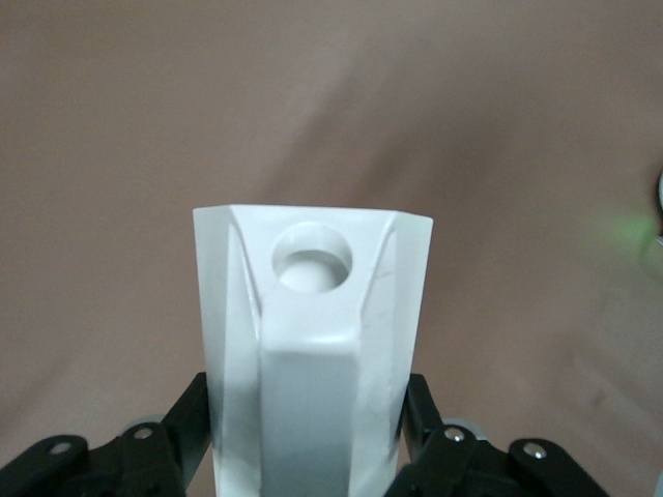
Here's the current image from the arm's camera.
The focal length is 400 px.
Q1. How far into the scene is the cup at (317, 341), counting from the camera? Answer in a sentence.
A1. Looking through the camera, the cup at (317, 341) is about 10.5 cm away.

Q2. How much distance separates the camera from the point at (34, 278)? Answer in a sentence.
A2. From where the picture was taken, the point at (34, 278) is about 49.2 cm away.

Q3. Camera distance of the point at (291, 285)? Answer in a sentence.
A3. From where the picture was taken, the point at (291, 285) is about 11.8 cm away.

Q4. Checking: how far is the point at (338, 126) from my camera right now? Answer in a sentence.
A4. Judging by eye, the point at (338, 126) is 56.6 cm from the camera.

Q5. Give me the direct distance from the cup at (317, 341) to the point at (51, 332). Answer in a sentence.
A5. As the crow flies, the cup at (317, 341) to the point at (51, 332) is 52.5 cm.

